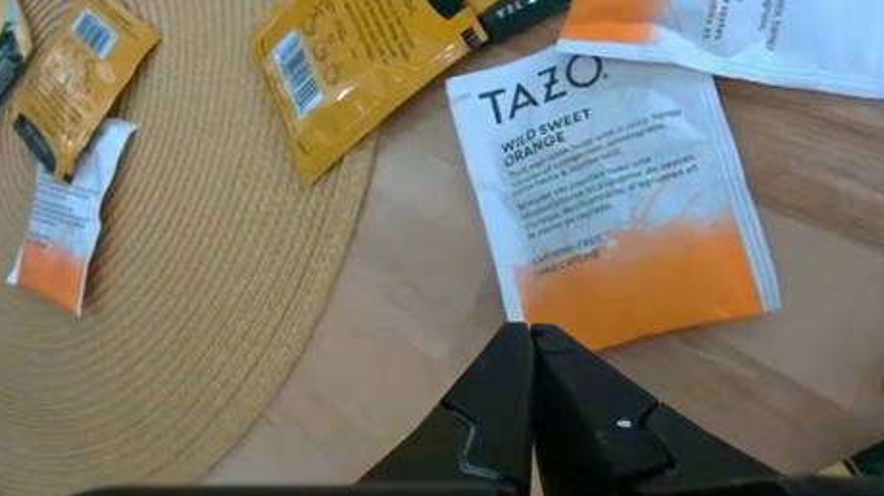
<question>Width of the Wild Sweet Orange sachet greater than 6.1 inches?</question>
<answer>no</answer>
